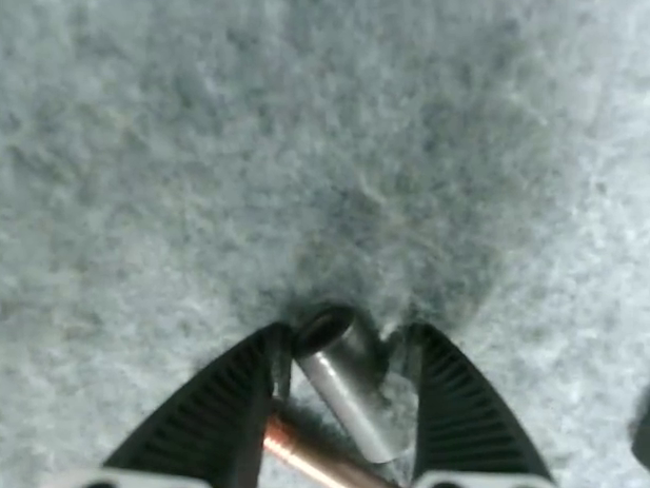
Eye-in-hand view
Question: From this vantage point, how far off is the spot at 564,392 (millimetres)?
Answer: It's 121 mm away.

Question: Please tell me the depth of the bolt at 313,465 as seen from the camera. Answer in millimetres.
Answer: Somewhere near 119 mm.

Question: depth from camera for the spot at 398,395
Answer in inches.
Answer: I'd say 4.7 in.

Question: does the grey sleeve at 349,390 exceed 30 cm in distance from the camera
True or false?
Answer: false

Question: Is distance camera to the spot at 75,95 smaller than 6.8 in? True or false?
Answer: true

